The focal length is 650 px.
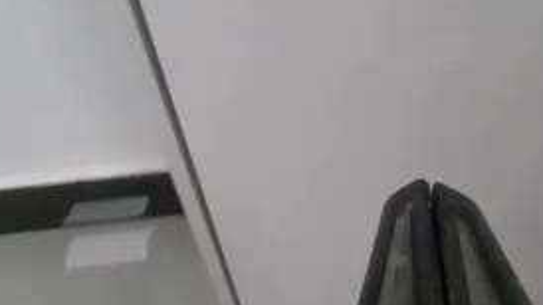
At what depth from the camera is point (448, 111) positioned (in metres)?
0.32

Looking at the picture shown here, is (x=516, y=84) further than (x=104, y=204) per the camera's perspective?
No

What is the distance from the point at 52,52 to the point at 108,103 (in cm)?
6.2

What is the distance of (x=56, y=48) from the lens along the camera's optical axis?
560 mm

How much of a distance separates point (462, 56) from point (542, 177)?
3.99 inches

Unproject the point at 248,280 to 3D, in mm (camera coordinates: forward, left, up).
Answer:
(393, 13, -77)

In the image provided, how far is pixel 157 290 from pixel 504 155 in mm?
389

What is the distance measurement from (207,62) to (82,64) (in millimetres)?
307

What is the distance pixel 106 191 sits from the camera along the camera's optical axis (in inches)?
25.88

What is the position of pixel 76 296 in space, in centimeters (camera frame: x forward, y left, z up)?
(63.0, 18.0, -13.6)

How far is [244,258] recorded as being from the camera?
37.9 centimetres

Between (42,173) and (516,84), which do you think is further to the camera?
(42,173)

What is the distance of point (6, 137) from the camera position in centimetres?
62.2

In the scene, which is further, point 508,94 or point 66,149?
point 66,149

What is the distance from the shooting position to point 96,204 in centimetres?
66.7

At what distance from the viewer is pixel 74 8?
21.07 inches

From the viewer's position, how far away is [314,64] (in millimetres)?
295

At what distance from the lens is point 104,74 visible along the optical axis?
0.58 metres

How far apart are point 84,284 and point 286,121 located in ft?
1.30

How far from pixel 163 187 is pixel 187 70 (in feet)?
1.24

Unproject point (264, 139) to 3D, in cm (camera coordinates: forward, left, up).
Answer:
(32.2, 0.2, 0.6)
